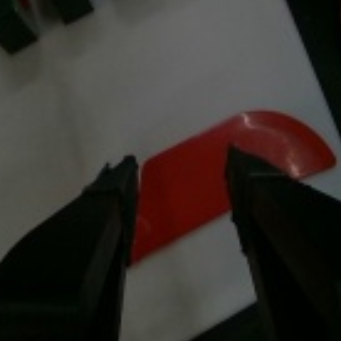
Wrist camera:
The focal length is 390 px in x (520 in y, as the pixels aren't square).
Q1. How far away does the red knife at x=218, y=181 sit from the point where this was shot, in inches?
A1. 8.9 inches

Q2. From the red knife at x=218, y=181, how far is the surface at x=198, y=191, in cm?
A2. 1.2 centimetres

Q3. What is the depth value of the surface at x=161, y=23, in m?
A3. 0.236 metres

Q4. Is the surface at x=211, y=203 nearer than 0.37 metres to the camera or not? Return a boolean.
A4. true

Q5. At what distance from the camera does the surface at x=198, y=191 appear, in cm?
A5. 22.5 centimetres

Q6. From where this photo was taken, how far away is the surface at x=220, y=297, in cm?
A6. 22.1 centimetres

